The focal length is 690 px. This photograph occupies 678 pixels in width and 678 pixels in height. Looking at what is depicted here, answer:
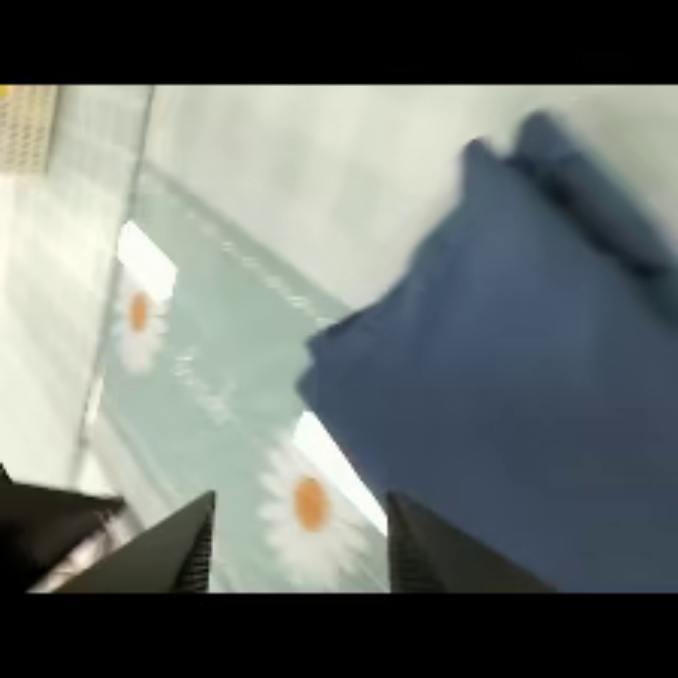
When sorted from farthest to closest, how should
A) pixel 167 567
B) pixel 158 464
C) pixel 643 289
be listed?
pixel 158 464 → pixel 643 289 → pixel 167 567

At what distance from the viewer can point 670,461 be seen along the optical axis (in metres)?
0.242

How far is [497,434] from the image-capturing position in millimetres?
294

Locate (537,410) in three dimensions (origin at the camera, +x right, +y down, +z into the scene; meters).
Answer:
(0.097, 0.013, 0.279)

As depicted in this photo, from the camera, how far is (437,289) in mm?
313

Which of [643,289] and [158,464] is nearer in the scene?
[643,289]

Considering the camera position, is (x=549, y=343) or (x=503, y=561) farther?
(x=549, y=343)

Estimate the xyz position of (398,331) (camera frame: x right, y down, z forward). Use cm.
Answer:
(5.0, -2.2, 33.4)

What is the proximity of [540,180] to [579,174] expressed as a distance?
0.017m

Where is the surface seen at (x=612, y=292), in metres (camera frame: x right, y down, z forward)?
(0.115, -0.031, 0.252)

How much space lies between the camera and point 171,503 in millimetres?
632

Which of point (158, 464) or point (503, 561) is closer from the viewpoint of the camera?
point (503, 561)

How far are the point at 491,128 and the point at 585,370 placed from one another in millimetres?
122

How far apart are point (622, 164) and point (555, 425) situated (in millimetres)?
104

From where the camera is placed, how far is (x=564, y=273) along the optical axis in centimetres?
26.4

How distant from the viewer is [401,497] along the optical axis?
18.9cm

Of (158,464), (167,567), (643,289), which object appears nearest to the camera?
(167,567)

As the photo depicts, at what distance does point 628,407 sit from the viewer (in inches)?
9.87

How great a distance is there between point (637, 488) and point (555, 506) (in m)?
0.033

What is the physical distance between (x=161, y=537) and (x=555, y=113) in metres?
0.237

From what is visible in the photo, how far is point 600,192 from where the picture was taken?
26.1 centimetres

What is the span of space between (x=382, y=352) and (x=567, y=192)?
0.114 meters

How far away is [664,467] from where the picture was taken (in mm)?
243
